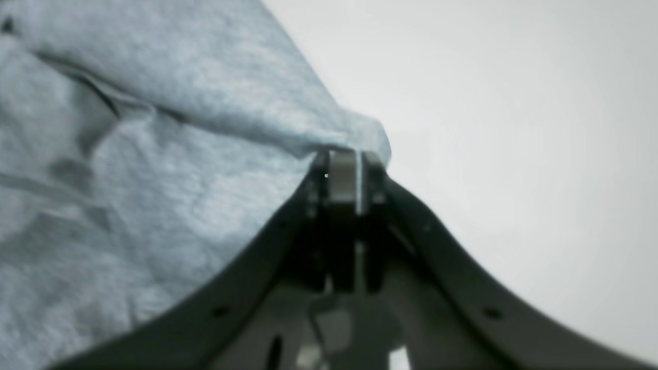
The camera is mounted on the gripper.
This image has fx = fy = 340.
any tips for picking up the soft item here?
Pinch the cloth by an edge or fold and lift slowly so it doesn't slip out or bunch up more.
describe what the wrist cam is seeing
A crumpled, heathered blue-gray cloth lies on a plain pale surface, taking up the left side of the view. A dark gripper reaches in from the bottom, with its tips at the cloth's edge. The rest of the surface on the right looks empty.
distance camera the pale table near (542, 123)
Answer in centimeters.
24.5
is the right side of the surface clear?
Yes, the upper right is just bare pale surface.
